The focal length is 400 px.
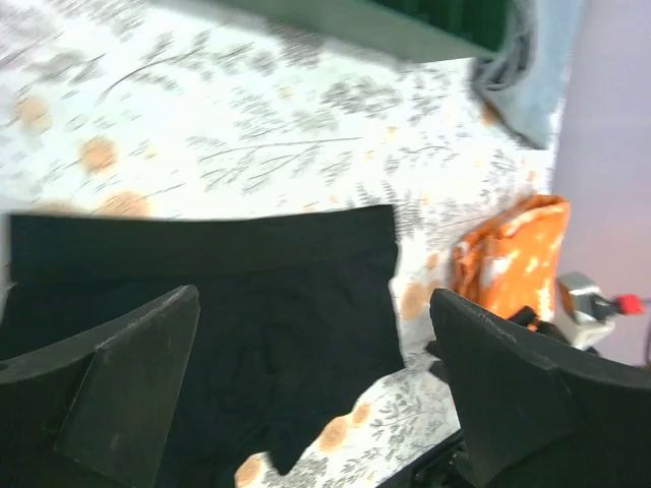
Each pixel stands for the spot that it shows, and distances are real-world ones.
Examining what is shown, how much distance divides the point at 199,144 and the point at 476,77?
361 mm

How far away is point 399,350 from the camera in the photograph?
467 mm

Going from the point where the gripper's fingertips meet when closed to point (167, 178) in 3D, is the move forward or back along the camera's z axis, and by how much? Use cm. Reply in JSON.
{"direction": "forward", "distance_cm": 11.5}

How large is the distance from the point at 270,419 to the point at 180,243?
183mm

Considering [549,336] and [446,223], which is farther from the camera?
[446,223]

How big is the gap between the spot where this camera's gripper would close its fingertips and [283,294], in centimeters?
19.1

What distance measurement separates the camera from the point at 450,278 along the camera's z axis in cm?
51.8

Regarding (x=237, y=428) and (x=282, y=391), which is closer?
(x=237, y=428)

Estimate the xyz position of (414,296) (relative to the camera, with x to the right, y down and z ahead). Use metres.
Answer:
(0.115, 0.058, 0.473)

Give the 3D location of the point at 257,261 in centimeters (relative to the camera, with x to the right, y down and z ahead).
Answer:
(-4.7, 1.1, 31.5)

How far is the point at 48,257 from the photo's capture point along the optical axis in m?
0.22

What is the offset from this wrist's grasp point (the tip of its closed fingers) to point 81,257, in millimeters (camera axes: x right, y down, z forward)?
(-137, -12, 83)

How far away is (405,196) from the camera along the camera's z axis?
0.43 m

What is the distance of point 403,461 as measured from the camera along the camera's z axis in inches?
20.61

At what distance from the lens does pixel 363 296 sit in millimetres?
407

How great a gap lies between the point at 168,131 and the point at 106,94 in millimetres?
41

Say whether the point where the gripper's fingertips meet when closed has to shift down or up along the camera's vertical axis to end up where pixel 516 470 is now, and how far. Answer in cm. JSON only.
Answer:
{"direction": "down", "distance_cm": 3.0}

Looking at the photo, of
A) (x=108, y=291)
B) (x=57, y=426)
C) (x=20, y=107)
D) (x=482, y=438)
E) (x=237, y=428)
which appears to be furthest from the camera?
(x=237, y=428)

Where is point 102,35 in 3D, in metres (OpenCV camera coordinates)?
(-0.124, -0.122, 0.227)

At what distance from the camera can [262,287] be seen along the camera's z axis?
32.1cm

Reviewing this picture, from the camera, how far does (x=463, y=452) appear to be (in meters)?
0.60

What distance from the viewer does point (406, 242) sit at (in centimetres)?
44.4

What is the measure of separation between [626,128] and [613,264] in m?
0.22

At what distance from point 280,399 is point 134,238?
0.19m

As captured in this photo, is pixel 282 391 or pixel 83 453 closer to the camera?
pixel 83 453

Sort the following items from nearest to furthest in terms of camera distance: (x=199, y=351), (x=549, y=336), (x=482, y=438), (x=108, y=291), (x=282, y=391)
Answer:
(x=482, y=438) → (x=108, y=291) → (x=199, y=351) → (x=282, y=391) → (x=549, y=336)

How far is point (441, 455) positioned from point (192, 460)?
0.41 metres
